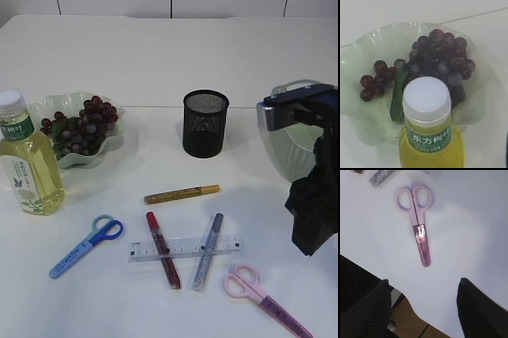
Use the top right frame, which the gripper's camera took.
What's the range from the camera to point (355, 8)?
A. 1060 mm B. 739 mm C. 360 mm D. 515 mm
B. 739 mm
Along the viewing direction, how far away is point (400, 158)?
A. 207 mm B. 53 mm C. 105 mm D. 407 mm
D. 407 mm
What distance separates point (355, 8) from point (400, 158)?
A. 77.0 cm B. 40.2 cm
B. 40.2 cm
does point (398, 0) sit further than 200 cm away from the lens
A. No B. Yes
A. No
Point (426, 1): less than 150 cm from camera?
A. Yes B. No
A. Yes
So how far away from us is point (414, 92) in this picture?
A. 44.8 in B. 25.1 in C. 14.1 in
C. 14.1 in
